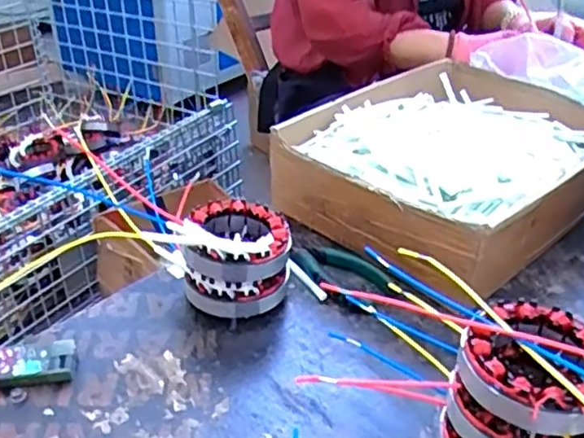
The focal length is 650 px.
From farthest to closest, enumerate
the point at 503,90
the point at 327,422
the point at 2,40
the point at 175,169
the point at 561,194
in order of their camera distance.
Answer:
1. the point at 2,40
2. the point at 175,169
3. the point at 503,90
4. the point at 561,194
5. the point at 327,422

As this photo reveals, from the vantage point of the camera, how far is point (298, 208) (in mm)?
630

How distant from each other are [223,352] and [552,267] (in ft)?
1.05

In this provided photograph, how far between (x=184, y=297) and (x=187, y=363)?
0.07 meters

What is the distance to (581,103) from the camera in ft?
2.34

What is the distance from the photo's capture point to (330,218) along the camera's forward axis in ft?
1.99

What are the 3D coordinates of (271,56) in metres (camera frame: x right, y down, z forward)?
(-0.039, -0.309, 1.241)

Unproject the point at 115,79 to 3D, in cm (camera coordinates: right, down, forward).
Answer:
(-41.7, -33.0, 153.5)

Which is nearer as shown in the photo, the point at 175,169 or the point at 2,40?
the point at 175,169

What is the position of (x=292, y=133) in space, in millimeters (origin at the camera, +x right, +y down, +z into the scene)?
(0, -84, 641)

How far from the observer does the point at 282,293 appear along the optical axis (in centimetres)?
53.3

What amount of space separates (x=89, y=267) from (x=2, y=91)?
85.5 centimetres

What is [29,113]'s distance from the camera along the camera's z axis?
65.92 inches

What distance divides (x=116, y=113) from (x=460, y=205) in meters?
1.16

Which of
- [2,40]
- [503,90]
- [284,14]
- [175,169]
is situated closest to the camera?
[503,90]

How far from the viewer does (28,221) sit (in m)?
1.06

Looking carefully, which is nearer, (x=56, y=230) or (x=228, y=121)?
(x=56, y=230)

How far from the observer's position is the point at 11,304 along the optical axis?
108.7 centimetres

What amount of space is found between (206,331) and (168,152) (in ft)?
2.74

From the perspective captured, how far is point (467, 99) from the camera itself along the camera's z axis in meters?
0.76

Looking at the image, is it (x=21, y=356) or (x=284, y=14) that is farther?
(x=284, y=14)

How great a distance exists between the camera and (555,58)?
75.3cm

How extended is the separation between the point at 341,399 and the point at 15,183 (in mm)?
939
